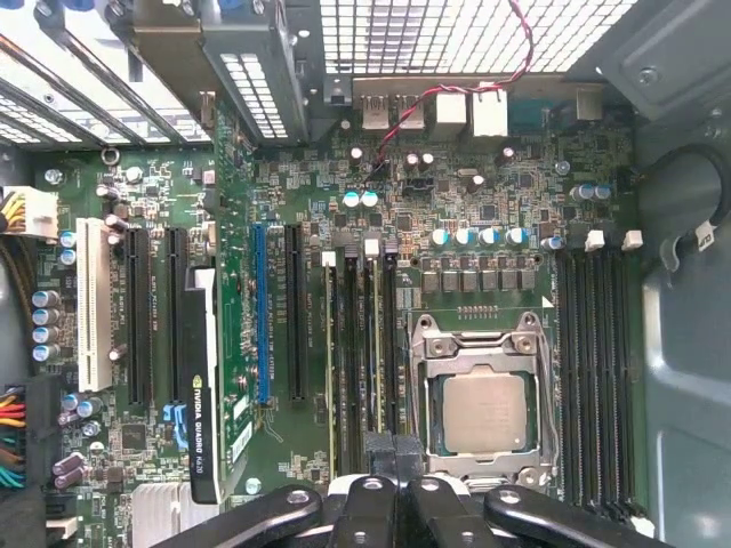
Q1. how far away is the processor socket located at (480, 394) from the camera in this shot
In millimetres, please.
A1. 234 millimetres

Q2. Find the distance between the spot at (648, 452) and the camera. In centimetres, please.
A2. 24.1 centimetres

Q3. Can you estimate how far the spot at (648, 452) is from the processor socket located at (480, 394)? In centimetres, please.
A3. 9.9 centimetres

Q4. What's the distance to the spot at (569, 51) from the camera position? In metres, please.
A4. 0.191 metres

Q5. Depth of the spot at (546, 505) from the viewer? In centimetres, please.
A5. 10.1 centimetres

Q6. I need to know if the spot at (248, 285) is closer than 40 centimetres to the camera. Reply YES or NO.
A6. YES

